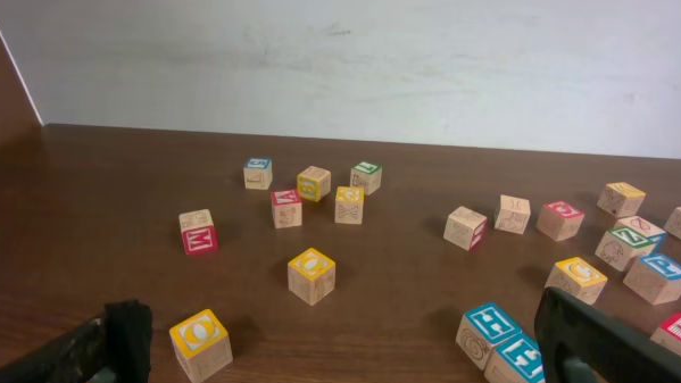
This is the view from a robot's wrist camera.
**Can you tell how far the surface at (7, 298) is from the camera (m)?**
0.324 m.

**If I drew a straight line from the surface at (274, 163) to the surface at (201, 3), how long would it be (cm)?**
27.3 cm.

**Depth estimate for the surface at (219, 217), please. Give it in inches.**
17.4 in.

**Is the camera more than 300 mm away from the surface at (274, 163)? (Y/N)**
Y.

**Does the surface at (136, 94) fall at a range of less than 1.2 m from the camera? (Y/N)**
Y.

